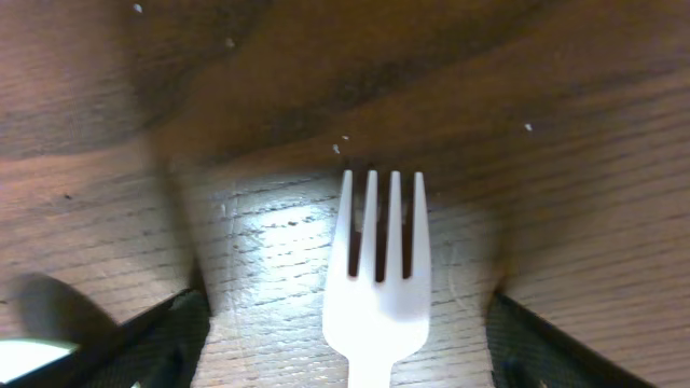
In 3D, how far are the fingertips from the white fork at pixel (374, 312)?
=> The gap is 14 mm.
